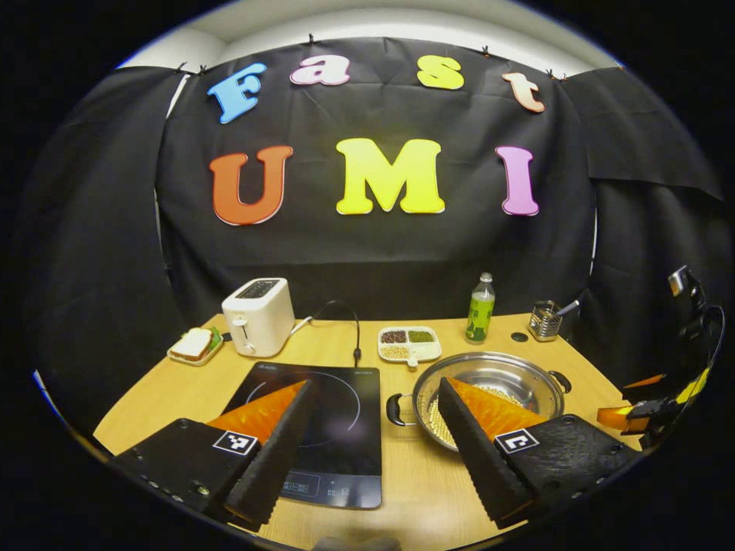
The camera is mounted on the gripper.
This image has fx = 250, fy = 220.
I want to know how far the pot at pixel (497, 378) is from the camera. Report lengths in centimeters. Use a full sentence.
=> The range from the camera to the pot at pixel (497, 378) is 37.6 cm.
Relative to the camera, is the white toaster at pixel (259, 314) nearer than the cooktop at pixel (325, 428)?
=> no
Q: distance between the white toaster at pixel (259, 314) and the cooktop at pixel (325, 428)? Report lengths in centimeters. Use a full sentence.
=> The cooktop at pixel (325, 428) lies at a distance from the white toaster at pixel (259, 314) of about 31.0 cm.
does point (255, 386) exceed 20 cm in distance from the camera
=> yes
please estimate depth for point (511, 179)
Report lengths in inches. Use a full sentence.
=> Relative to the camera, point (511, 179) sits at a depth of 26.2 in.
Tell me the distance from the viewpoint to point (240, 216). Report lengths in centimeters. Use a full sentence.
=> Point (240, 216) sits 69.8 cm from the camera.
